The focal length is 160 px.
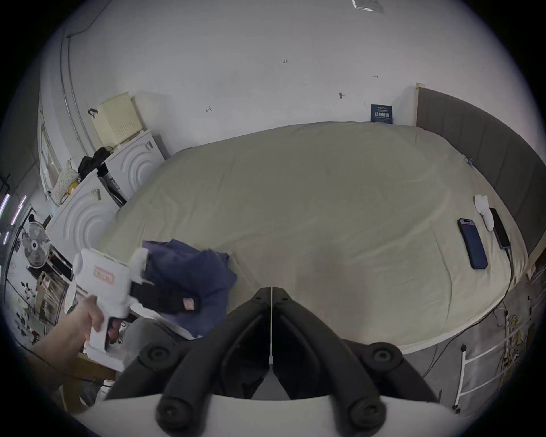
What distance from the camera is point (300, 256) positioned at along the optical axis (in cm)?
30.2

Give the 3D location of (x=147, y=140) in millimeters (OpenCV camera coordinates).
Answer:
(-1111, -689, 1037)

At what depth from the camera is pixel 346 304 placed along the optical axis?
0.223 metres

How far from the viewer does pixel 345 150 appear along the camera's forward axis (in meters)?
0.562

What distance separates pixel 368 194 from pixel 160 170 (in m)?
1.287

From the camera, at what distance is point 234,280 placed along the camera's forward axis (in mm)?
286

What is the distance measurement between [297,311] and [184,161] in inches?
45.26

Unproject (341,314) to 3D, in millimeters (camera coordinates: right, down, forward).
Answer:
(109, 152, 214)

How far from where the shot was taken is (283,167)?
1.811 ft

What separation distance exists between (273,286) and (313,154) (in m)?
0.507

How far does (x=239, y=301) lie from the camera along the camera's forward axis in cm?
26.2

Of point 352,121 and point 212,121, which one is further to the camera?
point 212,121

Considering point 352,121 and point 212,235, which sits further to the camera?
point 352,121

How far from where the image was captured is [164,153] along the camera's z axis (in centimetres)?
135.6

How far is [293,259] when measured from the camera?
301 millimetres

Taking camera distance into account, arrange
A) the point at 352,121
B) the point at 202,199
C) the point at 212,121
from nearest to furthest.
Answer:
the point at 202,199 < the point at 352,121 < the point at 212,121

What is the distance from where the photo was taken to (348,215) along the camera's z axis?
13.53 inches

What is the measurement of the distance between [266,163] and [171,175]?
2.024 ft

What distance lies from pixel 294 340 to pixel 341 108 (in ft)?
4.140

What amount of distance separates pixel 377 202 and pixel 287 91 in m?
0.991

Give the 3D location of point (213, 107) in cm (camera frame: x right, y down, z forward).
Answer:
(-46.1, -86.1, 101.2)

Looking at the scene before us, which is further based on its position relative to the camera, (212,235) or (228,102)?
(228,102)

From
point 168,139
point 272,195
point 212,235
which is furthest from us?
point 168,139
